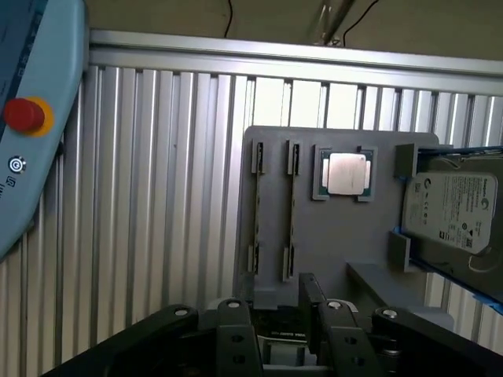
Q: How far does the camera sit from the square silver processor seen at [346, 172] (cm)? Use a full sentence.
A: Measured from the camera, the square silver processor seen at [346, 172] is 31.6 centimeters away.
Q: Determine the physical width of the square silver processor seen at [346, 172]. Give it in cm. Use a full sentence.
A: The square silver processor seen at [346, 172] measures 4.7 centimeters across.
